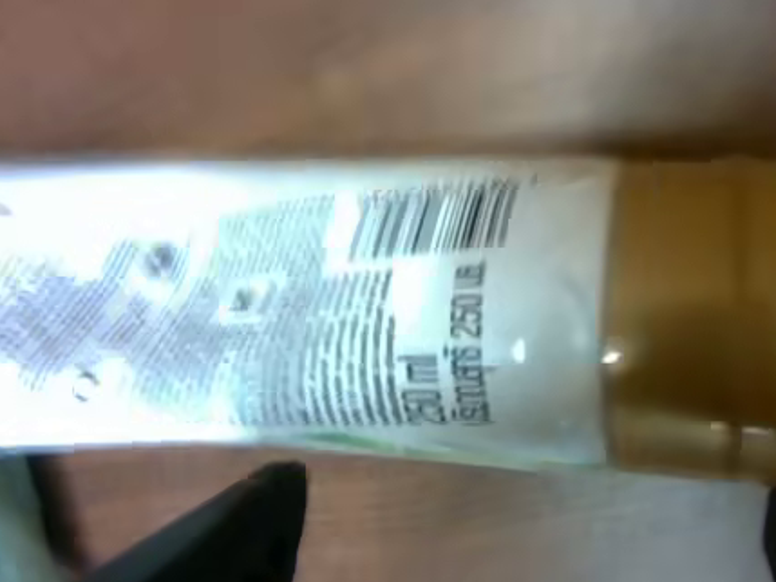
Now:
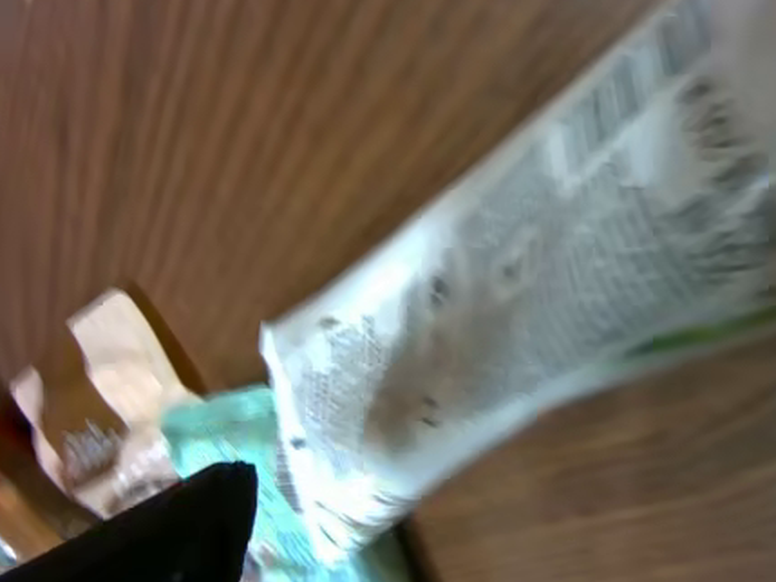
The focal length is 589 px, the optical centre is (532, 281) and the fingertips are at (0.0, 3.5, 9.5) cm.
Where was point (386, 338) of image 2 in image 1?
[70, 268]
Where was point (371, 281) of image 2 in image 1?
[84, 189]
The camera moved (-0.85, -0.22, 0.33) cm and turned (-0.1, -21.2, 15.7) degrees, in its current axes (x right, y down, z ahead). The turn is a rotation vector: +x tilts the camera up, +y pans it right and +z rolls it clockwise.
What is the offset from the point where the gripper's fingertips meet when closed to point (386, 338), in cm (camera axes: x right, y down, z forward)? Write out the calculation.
Match in image 1: (70, 268)
Lens distortion: too large to triangulate
Depth ≈ 13.9 cm
Right of the camera = (x - centre x) · depth / focal length = (386 - 532) · 13.9 / 589 = -3.4 cm
Down from the camera = (y - centre y) · depth / focal length = (338 - 281) · 13.9 / 589 = 1.3 cm
Offset = (right, down, depth) - fingertips = (-3.4, 1.3, 13.9) - (0.0, 3.5, 9.5) = (-3.4, -2.2, 4.4) cm
Would the fingertips close on that exact spot? no
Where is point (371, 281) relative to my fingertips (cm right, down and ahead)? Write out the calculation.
Match in image 1: (84, 189)
Lens distortion: too large to triangulate
Depth ≈ 14.2 cm
Right of the camera = (x - centre x) · depth / focal length = (371 - 532) · 14.2 / 589 = -3.9 cm
Down from the camera = (y - centre y) · depth / focal length = (281 - 281) · 14.2 / 589 = 0.0 cm
Offset = (right, down, depth) - fingertips = (-3.9, 0.0, 14.2) - (0.0, 3.5, 9.5) = (-3.9, -3.5, 4.7) cm
Would the fingertips close on that exact spot? no
